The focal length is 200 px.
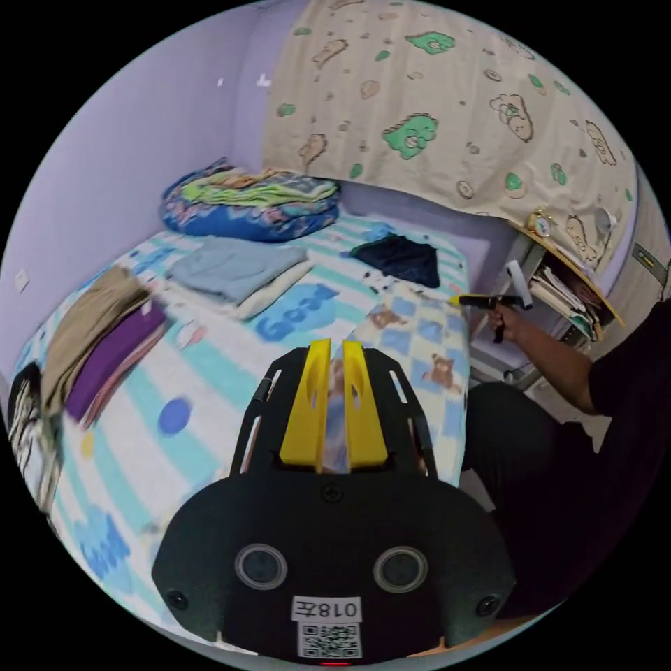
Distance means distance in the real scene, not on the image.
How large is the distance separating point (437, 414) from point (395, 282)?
0.581 metres

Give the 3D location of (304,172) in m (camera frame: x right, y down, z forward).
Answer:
(-0.241, -1.222, 1.099)

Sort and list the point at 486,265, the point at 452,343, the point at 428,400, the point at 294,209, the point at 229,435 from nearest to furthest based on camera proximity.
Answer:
the point at 229,435 < the point at 428,400 < the point at 452,343 < the point at 294,209 < the point at 486,265

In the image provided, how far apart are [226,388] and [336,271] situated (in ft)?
2.052

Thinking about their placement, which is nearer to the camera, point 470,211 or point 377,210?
point 470,211

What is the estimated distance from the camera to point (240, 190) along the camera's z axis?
873 millimetres

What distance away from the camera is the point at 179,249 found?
883 mm

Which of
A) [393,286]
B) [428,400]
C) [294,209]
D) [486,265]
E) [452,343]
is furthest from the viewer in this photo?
[486,265]

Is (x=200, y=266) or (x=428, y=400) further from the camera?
(x=200, y=266)

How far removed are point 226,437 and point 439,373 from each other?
54.2 cm

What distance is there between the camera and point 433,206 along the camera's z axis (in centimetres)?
100.4

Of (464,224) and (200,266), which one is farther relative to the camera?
(464,224)

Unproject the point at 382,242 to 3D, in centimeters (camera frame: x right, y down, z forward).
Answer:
(25.3, -56.0, 100.6)

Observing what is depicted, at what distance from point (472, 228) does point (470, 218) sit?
0.073 metres

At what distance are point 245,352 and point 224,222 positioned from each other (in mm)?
891

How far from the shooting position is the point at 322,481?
51 millimetres

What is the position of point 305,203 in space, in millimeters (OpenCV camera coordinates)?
(-183, -794, 953)

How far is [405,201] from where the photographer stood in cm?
106.7

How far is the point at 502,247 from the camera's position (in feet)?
3.058

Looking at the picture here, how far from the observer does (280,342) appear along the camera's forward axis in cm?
51.4

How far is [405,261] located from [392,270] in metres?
0.128

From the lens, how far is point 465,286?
2.818 feet

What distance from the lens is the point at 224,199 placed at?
86.5cm
